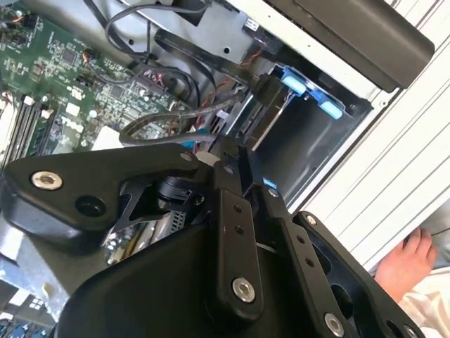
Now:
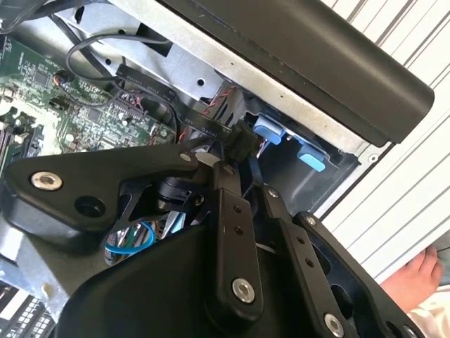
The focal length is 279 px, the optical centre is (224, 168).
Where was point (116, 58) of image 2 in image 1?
[138, 39]
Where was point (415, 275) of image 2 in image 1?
[411, 257]
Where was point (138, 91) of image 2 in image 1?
[160, 67]
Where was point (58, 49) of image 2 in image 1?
[84, 29]
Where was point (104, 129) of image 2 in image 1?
[125, 106]
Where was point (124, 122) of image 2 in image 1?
[146, 98]
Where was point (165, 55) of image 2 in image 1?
[196, 25]
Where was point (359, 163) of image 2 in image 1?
[372, 108]
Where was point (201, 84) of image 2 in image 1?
[227, 51]
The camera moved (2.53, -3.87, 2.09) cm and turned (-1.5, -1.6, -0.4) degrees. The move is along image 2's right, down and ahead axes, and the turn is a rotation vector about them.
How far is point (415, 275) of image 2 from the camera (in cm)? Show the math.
In image 1: (411, 257)
Lens distortion: small
Without the rotation = (411, 257) rotated by (1.5, 1.6, 0.4) degrees = (420, 252)
Disparity in y = 252 - 275 = -23 px
Pixels from centre = 252 - 168 = 84 px
Depth = (focal length * move down - pixels from centre * move ahead) / disparity = (279 * (-3.87) - 84 * 2.09) / (-23) = (-1079.73 - 175.56) / (-23) = -1255.29 / (-23) = 54.6 cm
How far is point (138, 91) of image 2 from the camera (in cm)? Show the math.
In image 1: (160, 67)
Lens distortion: small
Without the rotation = (160, 67) rotated by (1.5, 1.6, 0.4) degrees = (168, 59)
Disparity in y = 59 - 91 = -32 px
Pixels from centre = 59 - 168 = -109 px
Depth = (focal length * move down - pixels from centre * move ahead) / disparity = (279 * (-3.87) - (-109) * 2.09) / (-32) = (-1079.73 - (-227.81)) / (-32) = -851.92 / (-32) = 26.6 cm
